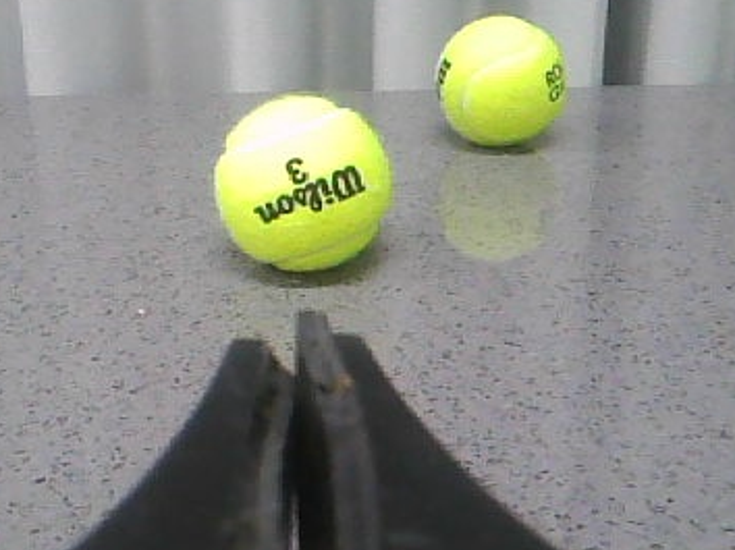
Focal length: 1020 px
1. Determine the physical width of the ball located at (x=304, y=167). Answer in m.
0.062
